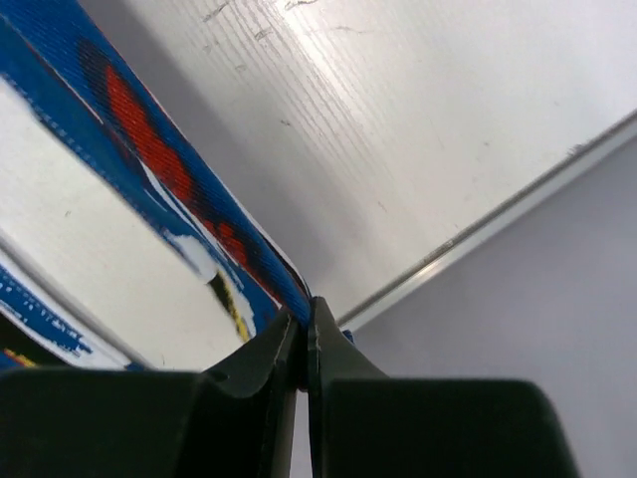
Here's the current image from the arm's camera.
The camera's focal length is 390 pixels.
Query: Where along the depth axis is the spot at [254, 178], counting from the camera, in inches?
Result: 8.9 in
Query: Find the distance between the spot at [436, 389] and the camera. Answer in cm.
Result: 3.2 cm
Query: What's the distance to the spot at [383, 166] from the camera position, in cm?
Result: 23.2 cm
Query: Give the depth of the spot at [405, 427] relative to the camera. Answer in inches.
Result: 1.2 in
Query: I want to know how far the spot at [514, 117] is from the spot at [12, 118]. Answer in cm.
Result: 27.3 cm
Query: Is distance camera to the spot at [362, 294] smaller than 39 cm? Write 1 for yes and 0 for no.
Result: 1
